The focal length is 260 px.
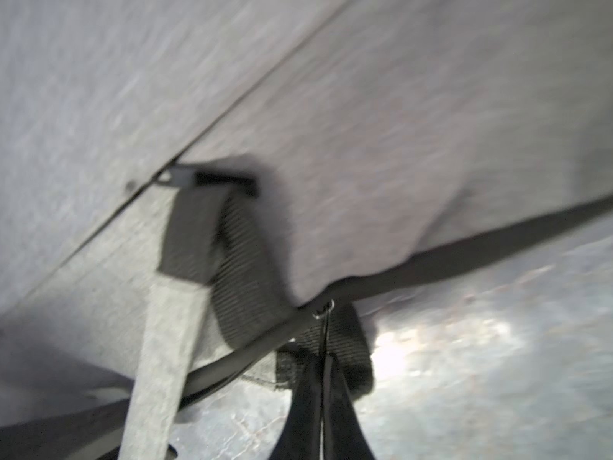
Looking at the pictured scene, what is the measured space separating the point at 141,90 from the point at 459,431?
0.597 feet

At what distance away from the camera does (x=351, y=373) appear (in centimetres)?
10.4

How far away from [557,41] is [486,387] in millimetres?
114

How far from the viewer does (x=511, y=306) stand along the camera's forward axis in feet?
0.304

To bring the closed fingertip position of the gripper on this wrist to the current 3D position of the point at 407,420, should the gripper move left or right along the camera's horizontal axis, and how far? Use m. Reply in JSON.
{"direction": "right", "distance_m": 0.041}

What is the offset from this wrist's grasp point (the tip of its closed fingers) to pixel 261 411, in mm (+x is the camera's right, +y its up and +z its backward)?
(-28, -40, -43)

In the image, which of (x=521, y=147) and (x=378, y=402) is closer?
(x=521, y=147)

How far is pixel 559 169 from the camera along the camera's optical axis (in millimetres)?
79

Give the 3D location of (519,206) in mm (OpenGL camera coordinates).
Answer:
(72, 7, -85)

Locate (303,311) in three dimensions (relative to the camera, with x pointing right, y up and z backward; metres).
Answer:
(-0.001, -0.032, -0.108)

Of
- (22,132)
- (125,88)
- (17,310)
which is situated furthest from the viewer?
(17,310)

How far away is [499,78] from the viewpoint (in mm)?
77

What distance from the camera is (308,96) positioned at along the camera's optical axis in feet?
0.289

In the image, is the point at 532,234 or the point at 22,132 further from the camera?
the point at 22,132

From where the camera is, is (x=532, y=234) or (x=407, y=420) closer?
(x=532, y=234)

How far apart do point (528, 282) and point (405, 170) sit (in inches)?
2.29

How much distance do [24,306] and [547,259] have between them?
0.267 metres

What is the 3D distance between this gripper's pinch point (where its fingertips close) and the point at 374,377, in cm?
3.5

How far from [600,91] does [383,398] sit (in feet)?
0.417

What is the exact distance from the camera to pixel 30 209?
5.41 inches

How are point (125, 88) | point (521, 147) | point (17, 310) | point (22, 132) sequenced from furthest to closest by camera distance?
point (17, 310), point (22, 132), point (125, 88), point (521, 147)

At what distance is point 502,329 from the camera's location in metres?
0.095

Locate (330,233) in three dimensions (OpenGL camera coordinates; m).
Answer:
(0.009, -0.001, -0.100)

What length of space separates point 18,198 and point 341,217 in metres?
0.168

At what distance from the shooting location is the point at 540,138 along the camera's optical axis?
0.256ft

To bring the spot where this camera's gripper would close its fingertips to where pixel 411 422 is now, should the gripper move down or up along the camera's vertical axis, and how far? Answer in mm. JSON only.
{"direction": "down", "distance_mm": 30}

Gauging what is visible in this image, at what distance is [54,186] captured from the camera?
0.416ft
